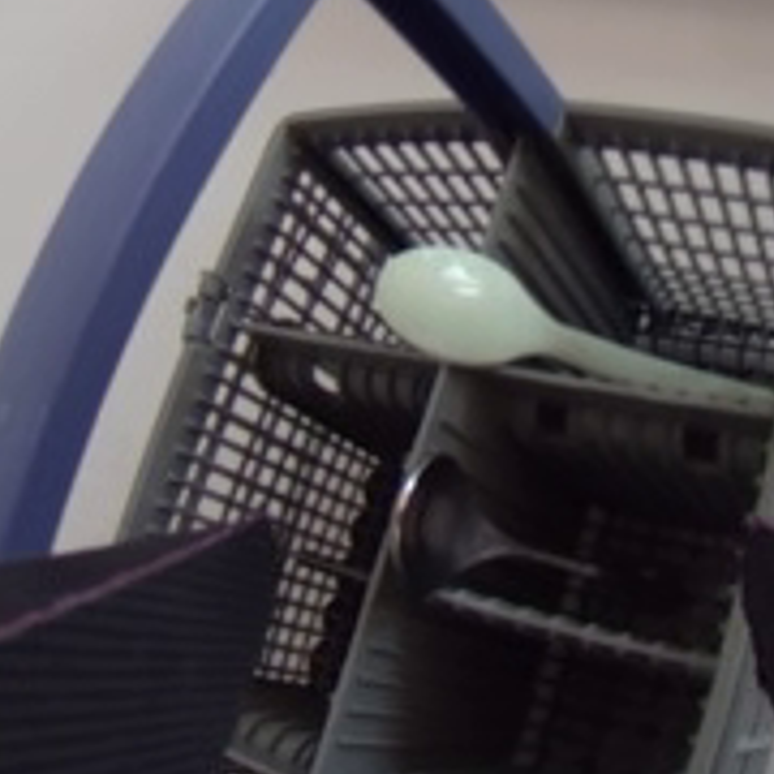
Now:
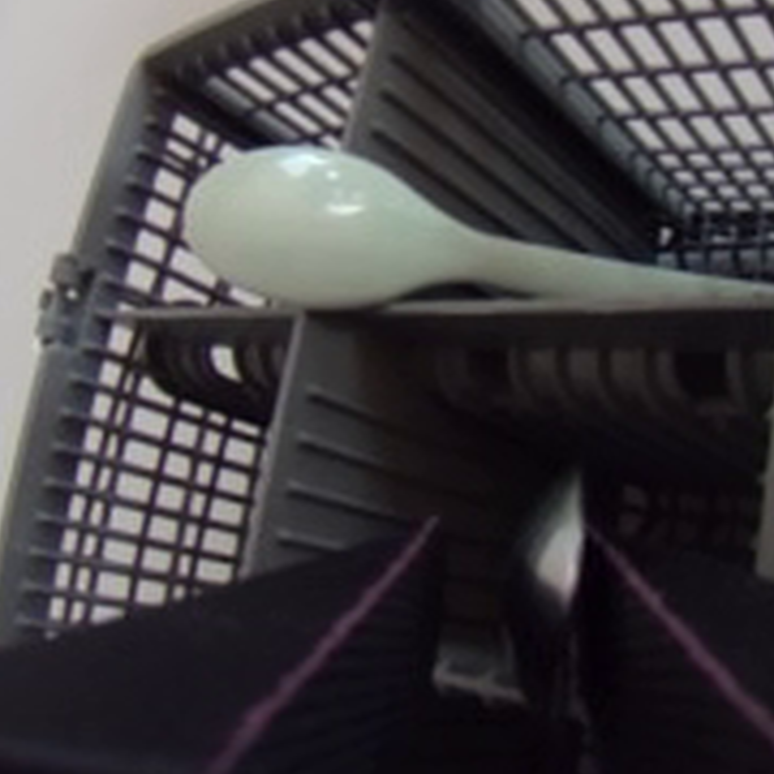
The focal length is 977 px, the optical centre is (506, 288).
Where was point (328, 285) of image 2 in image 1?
[466, 350]
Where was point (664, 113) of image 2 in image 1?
[677, 245]
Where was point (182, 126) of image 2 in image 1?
[304, 179]
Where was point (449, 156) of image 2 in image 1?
[535, 260]
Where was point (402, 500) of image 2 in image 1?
[475, 499]
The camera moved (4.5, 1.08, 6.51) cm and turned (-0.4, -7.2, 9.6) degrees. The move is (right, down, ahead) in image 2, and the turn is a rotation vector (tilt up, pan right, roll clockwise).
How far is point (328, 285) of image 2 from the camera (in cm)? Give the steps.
In image 1: (466, 350)
Lens distortion: small
With the camera's turn undone = (466, 350) rotated by (0.4, 7.2, -9.6) degrees = (599, 339)
Shift in x = 599 - 328 = 271 px
Pixels from centre = 599 - 506 = 93 px
Depth = (focal length * move right - pixels from centre * move ahead) / shift = (977 * 4.5 - 93 * 6.51) / 271 = (4396.5 - 605.43) / 271 = 3791.07 / 271 = 14.0 cm
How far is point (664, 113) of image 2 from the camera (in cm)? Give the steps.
In image 1: (677, 245)
Lens distortion: small
With the camera's turn undone = (677, 245) rotated by (0.4, 7.2, -9.6) degrees = (796, 198)
Shift in x = 796 - 664 = 132 px
Pixels from centre = 796 - 506 = 290 px
Depth = (focal length * move right - pixels from centre * move ahead) / shift = (977 * 4.5 - 290 * 6.51) / 132 = (4396.5 - 1887.9) / 132 = 2508.6 / 132 = 19.0 cm
